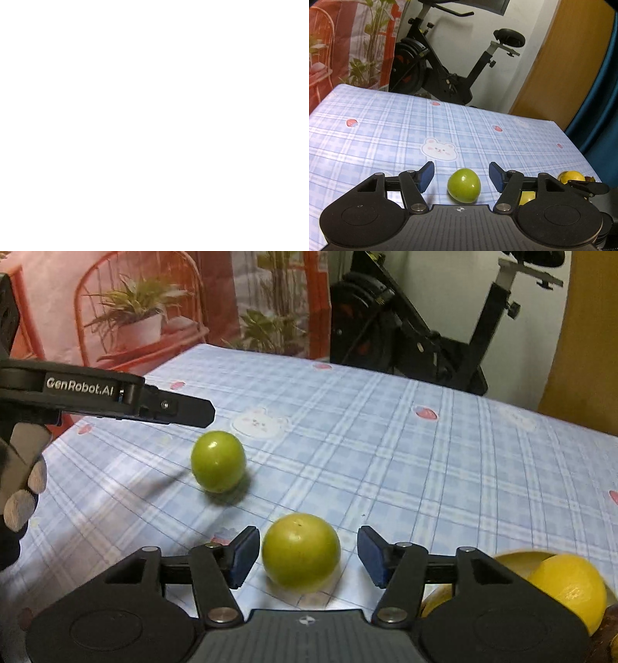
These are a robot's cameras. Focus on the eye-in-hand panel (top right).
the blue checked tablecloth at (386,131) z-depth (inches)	9.5
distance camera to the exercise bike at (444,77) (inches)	30.3
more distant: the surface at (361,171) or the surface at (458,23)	surface at (458,23)
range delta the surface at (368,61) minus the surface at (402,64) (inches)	-11.6
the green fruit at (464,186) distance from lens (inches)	6.6
